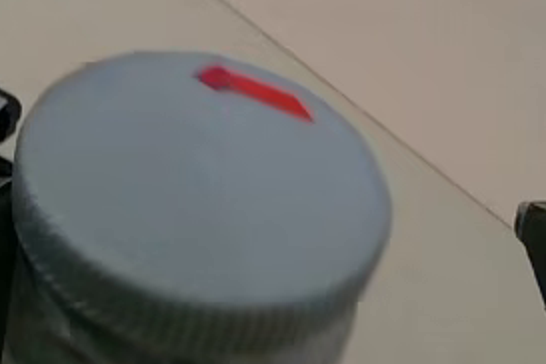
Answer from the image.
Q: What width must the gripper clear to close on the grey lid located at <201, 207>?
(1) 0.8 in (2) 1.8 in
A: 2
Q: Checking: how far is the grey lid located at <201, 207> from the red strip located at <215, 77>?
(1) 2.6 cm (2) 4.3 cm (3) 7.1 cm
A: 1
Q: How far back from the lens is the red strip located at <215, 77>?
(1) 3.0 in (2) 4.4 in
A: 2
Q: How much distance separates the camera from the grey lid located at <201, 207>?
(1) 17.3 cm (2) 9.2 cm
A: 2
